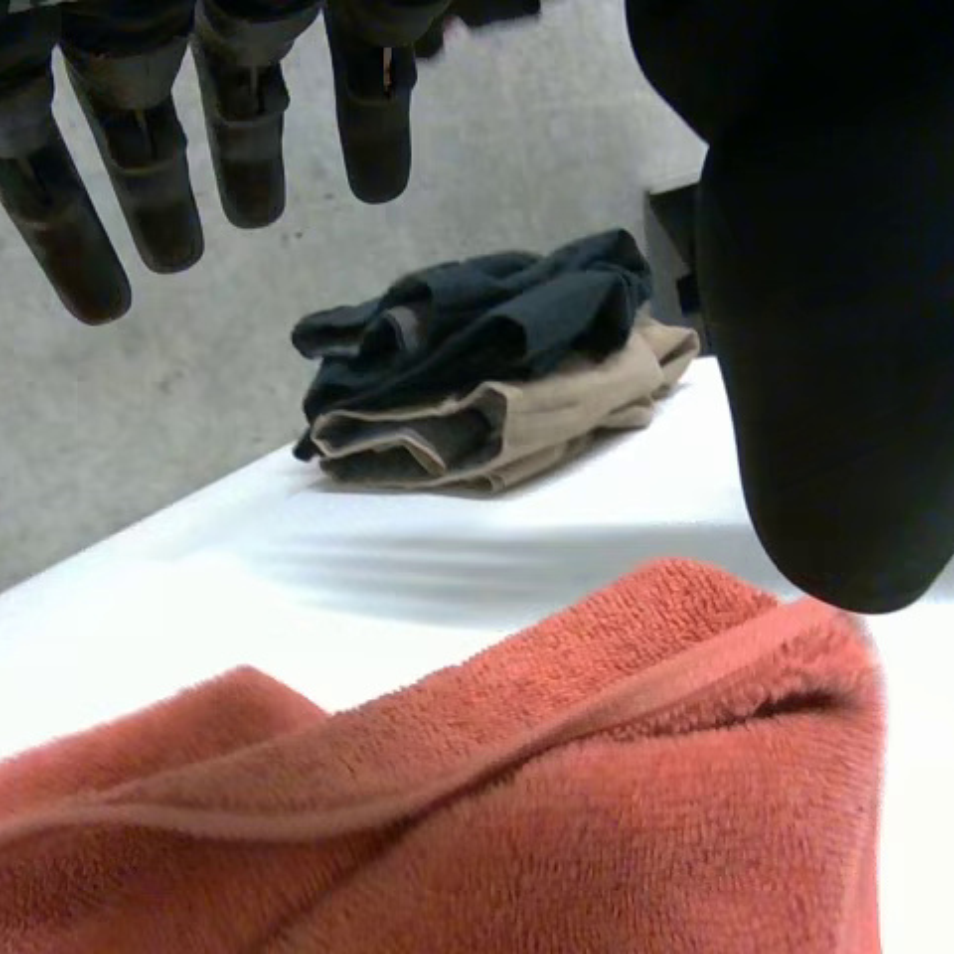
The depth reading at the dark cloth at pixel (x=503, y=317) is 17.0 in.
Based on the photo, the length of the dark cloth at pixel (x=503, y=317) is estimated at 9.2 in.
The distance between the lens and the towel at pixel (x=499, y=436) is 18.3 in.
